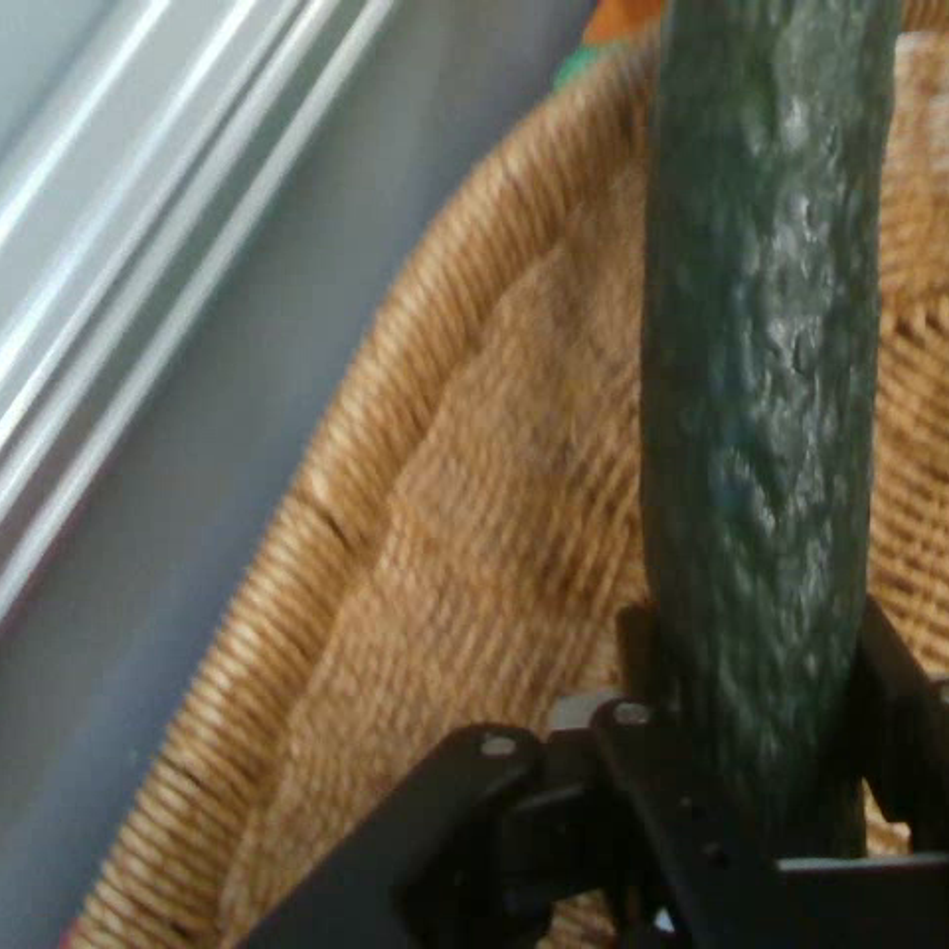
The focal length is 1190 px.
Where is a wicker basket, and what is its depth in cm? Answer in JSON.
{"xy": [443, 572], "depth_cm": 23.0}
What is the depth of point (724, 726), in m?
0.154
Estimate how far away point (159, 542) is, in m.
0.384
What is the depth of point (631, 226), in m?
0.244
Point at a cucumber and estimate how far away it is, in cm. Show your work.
Pixel: (774, 87)
Edge pixels: (642, 418), (871, 428)
Span in the image = sqrt((871 - 642)^2 + (428 - 418)^2) = 229 px
Actual span ≈ 3.0 cm
Distance from the camera = focal length * actual span / span in the image = 1190 * 3.0 / 229 = 15.6 cm
